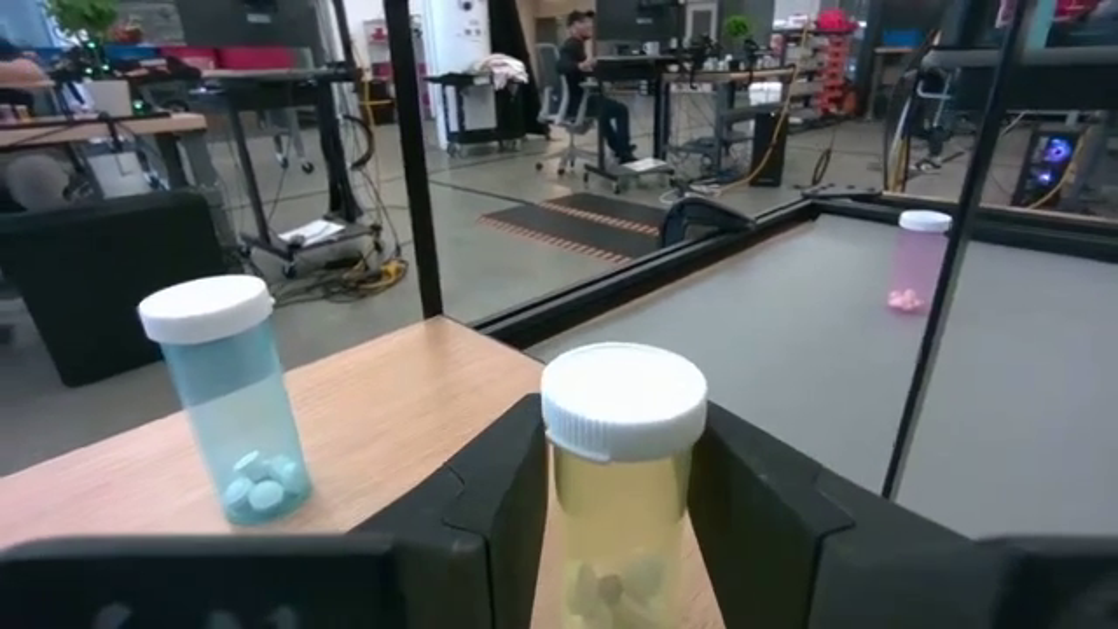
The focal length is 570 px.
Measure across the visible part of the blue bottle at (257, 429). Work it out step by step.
Actual size ≈ 6.6 cm
Edges: (194, 282), (292, 511)
Size in pixels = √((292 - 194)² + (511 - 282)²) = 249 px
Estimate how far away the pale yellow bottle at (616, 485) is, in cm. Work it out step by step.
Actual size ≈ 2.2 cm
Edges: (556, 485), (687, 485)
Size in pixels = 687 - 556 = 131 px
Distance from the camera = focal length × actual size / size in pixels = 570 × 2.2 / 131 = 9.6 cm
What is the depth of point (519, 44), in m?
5.274
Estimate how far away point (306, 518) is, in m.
0.152
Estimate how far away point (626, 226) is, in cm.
325.3
